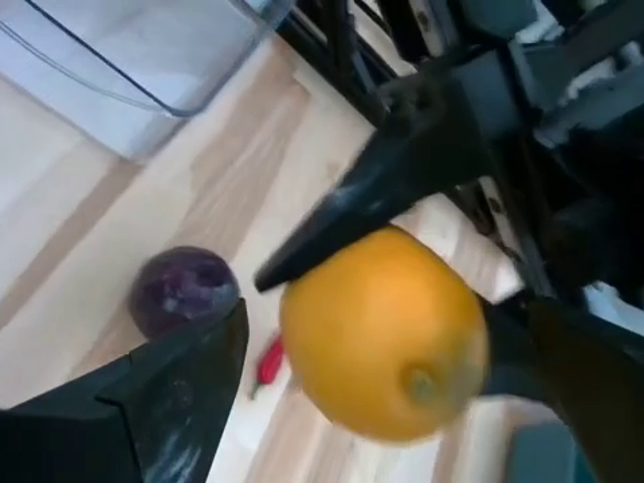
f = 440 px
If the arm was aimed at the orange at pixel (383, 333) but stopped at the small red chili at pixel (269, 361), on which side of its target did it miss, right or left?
left
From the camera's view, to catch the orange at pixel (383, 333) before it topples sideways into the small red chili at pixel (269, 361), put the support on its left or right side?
left
